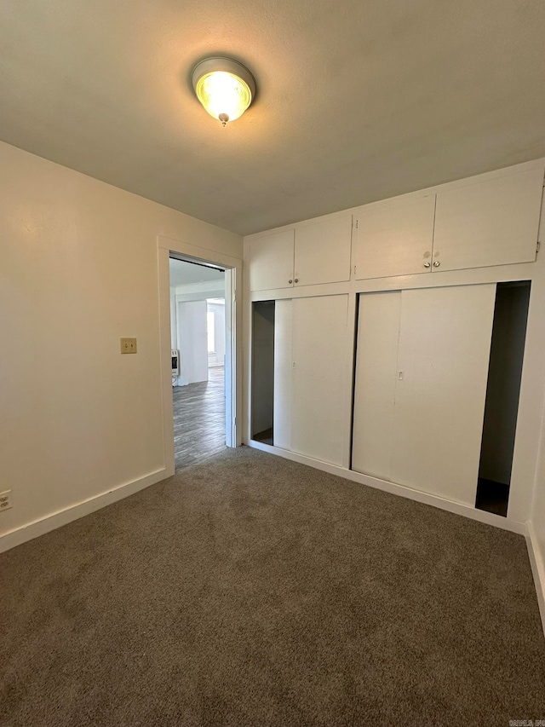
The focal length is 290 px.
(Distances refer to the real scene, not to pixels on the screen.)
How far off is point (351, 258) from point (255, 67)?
1.62 meters

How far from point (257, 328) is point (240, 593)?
2.63 meters

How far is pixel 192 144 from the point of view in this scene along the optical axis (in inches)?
66.5

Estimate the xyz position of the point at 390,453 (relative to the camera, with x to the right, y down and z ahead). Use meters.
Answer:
(1.04, 0.79, 2.54)

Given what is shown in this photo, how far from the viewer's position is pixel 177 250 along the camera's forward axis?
8.71ft

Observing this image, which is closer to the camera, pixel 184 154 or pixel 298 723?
pixel 298 723

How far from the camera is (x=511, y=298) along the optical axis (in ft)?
8.00

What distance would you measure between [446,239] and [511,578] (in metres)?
2.19

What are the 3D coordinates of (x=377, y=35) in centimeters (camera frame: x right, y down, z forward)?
(39, -121, 107)

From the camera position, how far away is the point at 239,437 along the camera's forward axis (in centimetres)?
352

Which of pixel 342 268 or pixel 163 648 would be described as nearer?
pixel 163 648

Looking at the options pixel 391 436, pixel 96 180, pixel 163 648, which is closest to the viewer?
pixel 163 648

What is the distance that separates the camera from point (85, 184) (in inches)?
80.8

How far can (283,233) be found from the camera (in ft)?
9.82

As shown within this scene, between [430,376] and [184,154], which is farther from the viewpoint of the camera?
[430,376]

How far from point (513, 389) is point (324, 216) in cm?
227

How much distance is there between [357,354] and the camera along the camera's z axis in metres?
2.69

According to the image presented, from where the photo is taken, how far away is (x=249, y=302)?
336 cm

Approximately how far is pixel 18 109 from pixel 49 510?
238 centimetres

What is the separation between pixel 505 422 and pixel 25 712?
3409 millimetres

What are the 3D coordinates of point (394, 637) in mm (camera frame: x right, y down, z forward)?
(551, 1237, 1306)

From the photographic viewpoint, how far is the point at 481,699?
1084 millimetres

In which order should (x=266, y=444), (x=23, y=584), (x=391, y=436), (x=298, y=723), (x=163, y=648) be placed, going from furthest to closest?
(x=266, y=444)
(x=391, y=436)
(x=23, y=584)
(x=163, y=648)
(x=298, y=723)
